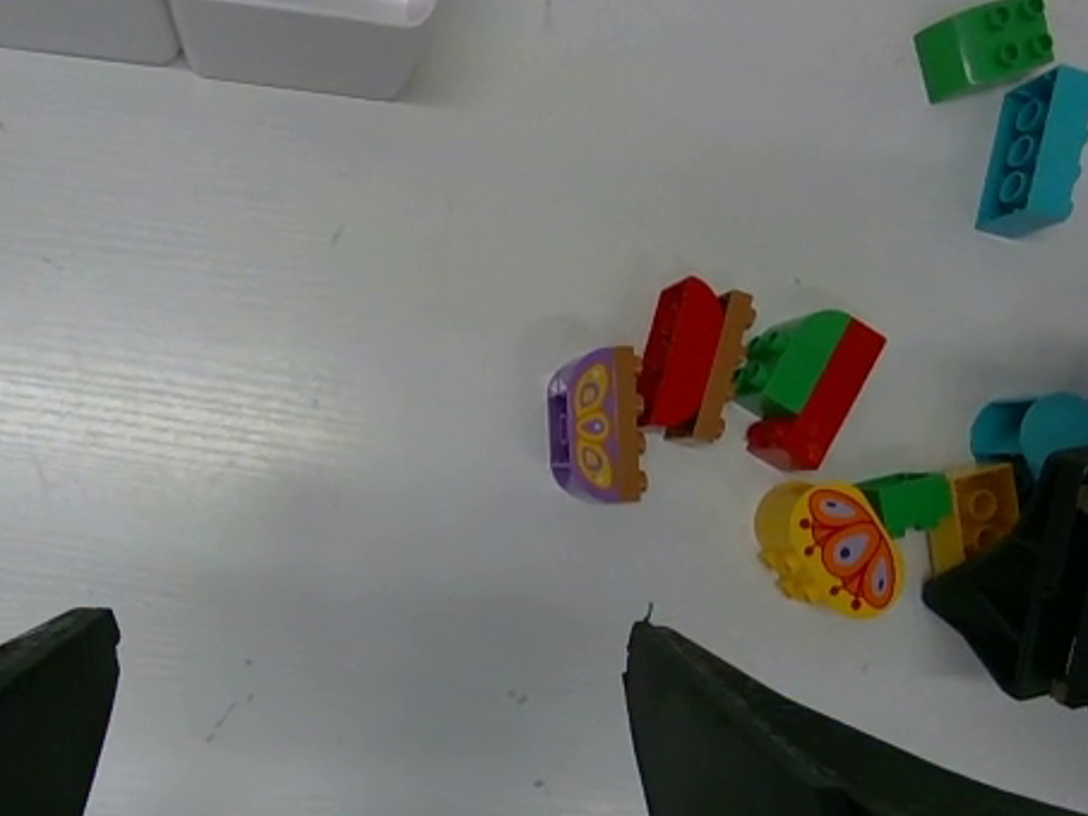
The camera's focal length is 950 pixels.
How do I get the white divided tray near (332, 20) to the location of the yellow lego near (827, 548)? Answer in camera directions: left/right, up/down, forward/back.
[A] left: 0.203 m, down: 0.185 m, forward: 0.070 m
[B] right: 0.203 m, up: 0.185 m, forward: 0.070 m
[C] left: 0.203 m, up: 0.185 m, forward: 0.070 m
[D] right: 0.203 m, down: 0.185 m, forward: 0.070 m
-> [D]
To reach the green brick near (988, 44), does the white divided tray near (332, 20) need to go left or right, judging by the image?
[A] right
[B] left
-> [A]
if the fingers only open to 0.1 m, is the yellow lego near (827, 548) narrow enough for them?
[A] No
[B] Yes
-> [B]
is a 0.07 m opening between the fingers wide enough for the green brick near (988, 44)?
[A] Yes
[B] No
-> [A]
